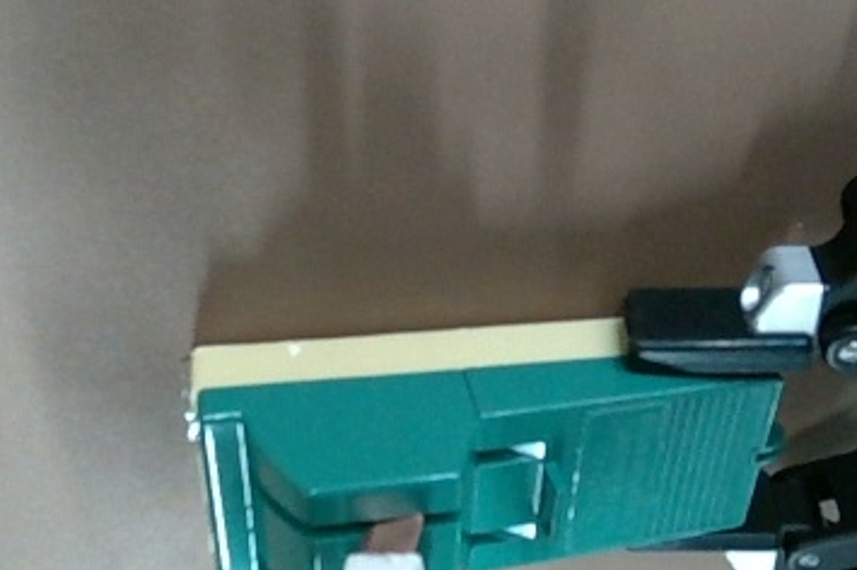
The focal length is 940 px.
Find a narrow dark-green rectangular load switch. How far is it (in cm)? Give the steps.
Pixel: (534, 450)
Edges: (208, 495), (772, 457)
Apparent span = √((772 - 208)² + (495 - 457)²) = 565 px
Real span ≈ 11.8 cm
Depth = focal length × real span / apparent span = 940 × 11.8 / 565 = 19.6 cm
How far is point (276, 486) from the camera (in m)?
0.166
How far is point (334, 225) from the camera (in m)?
0.181
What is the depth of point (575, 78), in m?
0.176
